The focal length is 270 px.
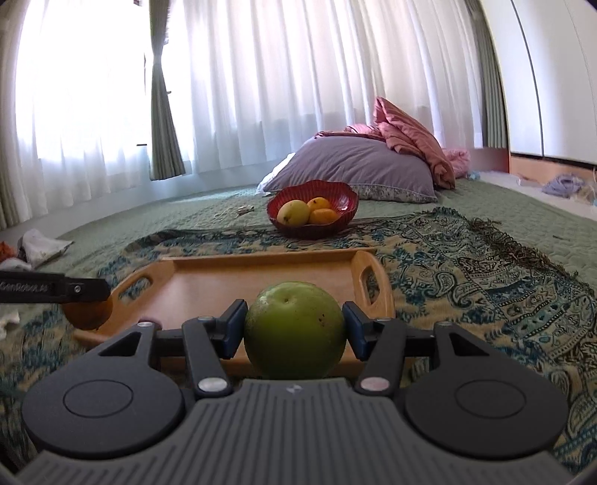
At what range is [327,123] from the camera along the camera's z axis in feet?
5.216

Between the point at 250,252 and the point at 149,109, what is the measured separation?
62.94 inches

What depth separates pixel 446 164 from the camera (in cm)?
92.4

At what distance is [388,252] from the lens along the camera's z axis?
45.8cm

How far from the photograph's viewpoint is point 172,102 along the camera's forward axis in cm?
162.6

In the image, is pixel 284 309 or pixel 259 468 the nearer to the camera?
pixel 259 468

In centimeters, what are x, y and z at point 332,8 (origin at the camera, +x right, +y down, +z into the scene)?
(23.7, -147.4, 133.2)

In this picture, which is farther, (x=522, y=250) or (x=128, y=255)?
(x=128, y=255)

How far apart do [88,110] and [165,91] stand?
582 millimetres

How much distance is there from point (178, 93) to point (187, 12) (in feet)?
2.205

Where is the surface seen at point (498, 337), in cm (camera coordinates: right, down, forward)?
(20.3, 10.0, 21.1)

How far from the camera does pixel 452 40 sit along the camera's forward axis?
1251 millimetres

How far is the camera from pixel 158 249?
0.605 metres

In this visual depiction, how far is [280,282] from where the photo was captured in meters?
0.391

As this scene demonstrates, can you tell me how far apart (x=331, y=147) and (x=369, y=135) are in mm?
201

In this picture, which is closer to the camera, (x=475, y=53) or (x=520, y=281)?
(x=520, y=281)

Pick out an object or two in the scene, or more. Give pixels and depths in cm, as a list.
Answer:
- scalloped red bowl [345,196]: 66.3 cm
- round green fruit [295,328]: 10.3 cm
- patterned blue-and-tan throw [485,269]: 34.1 cm

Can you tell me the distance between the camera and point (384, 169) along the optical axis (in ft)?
2.995
